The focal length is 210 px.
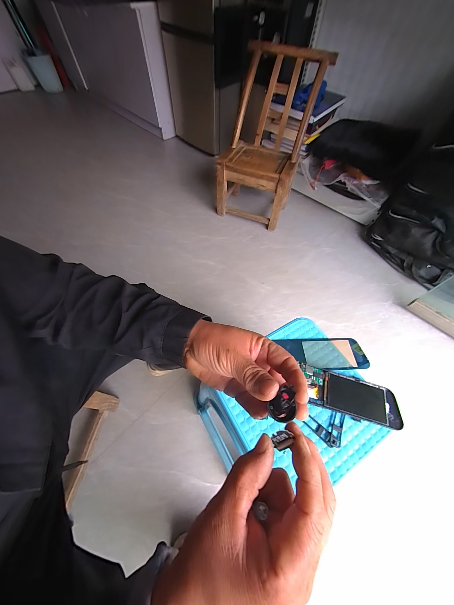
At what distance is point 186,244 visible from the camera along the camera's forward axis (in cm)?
123.3

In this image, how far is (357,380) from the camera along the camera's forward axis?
409mm

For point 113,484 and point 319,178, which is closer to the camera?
point 113,484

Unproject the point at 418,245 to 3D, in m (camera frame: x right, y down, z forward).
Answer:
(0.910, -0.273, 1.005)

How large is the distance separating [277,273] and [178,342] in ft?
3.174

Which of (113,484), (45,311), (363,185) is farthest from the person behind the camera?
(363,185)

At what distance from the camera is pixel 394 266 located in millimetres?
1132

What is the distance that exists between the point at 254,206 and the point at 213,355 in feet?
4.854

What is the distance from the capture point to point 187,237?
1271mm

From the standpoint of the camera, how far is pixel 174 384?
0.837 m

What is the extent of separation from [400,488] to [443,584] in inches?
9.67

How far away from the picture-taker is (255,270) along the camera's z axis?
1.161m

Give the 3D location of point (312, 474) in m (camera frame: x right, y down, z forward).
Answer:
(0.061, 0.123, 0.151)

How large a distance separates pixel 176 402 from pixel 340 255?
44.69 inches

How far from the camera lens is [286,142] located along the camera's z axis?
1298mm

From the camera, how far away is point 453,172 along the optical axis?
810 mm

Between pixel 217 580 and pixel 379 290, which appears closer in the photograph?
pixel 217 580

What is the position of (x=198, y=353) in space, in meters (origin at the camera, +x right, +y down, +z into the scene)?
(-0.033, 0.059, 0.241)

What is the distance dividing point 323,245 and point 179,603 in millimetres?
1357

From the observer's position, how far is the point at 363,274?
44.92 inches

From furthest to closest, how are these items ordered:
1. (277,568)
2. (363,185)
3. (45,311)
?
1. (363,185)
2. (45,311)
3. (277,568)

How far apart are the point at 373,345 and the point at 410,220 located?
2.043 ft

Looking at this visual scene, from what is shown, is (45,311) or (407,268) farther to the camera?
(407,268)
